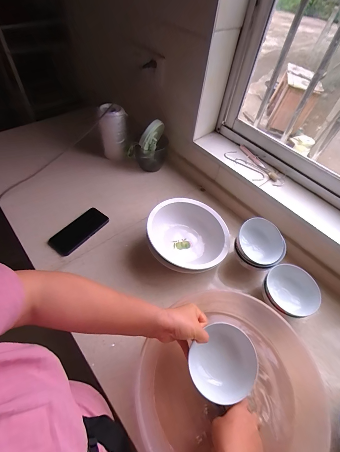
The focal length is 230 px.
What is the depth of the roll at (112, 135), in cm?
84.0
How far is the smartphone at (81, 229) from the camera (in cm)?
68.6
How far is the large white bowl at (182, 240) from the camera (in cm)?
64.7
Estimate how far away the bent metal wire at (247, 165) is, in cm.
74.6
